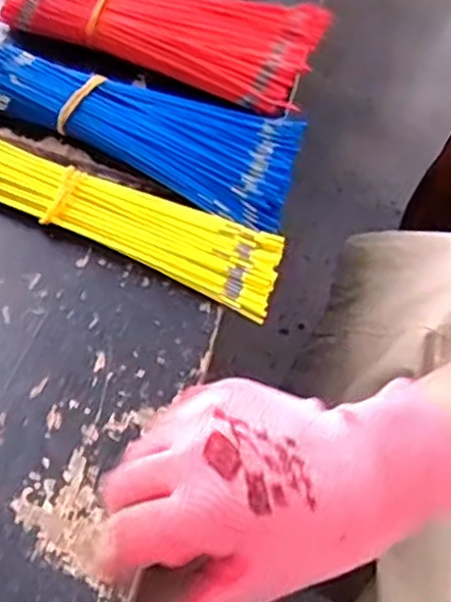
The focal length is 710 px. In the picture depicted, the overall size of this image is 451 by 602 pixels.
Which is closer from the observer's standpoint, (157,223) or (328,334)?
(157,223)

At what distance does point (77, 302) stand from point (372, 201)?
947mm

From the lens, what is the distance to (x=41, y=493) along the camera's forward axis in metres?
0.348

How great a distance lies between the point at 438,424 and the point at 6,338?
22.4 cm

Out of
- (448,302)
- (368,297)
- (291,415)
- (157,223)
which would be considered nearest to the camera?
(291,415)

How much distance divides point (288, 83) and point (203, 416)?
12.41 inches

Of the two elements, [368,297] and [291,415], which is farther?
[368,297]

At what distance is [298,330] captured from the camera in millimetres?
1119

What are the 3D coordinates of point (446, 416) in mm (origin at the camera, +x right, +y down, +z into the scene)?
(87, 45, 317)

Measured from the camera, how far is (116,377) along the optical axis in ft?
1.290

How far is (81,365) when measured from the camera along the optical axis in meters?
0.393

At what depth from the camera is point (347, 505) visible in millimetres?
288

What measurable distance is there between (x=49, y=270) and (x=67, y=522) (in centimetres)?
15.2

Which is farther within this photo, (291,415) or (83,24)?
(83,24)

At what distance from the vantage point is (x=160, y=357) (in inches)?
15.92

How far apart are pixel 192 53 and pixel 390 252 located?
0.225 metres

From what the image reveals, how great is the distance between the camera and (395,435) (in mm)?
309

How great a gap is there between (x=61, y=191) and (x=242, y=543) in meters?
0.253

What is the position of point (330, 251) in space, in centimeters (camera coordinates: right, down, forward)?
(16.1, -8.4, 118.7)

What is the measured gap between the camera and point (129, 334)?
41.1cm

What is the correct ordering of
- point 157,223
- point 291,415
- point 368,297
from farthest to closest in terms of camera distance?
point 368,297
point 157,223
point 291,415

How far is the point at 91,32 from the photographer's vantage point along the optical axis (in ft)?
1.746

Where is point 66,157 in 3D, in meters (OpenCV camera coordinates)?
(-0.112, -0.102, 0.485)
